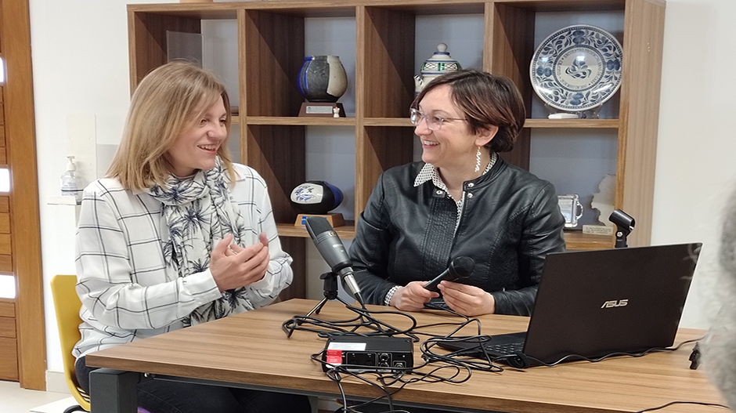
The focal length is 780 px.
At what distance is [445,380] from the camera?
1.36 m

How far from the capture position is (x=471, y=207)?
2.22 metres

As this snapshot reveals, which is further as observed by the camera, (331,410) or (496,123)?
(331,410)

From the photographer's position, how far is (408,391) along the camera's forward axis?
132 cm

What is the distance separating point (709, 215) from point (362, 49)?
7.82 feet

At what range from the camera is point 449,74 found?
7.59ft

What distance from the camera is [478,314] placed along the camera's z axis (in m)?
1.90

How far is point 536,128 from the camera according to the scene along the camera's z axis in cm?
305

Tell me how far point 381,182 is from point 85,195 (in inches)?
33.6

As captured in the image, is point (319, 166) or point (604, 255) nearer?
point (604, 255)

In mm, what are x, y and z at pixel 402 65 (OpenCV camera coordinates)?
(139, -563, 3119)

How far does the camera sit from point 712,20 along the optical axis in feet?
9.05

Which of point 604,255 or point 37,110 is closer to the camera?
point 604,255

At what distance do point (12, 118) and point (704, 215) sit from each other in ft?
12.1

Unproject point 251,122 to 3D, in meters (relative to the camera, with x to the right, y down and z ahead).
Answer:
(-0.45, -0.33, 3.03)

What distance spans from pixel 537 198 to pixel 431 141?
0.34 metres

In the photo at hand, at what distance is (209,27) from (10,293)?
1.66 meters

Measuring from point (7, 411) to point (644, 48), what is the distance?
3.05 meters

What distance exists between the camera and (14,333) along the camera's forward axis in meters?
3.86

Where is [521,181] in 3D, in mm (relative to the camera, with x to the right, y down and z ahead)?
(442, -72, 2254)

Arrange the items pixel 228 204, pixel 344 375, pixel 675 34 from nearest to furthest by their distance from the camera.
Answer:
pixel 344 375 → pixel 228 204 → pixel 675 34

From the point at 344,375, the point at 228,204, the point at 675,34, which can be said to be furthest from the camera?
the point at 675,34

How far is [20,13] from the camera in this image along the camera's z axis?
143 inches
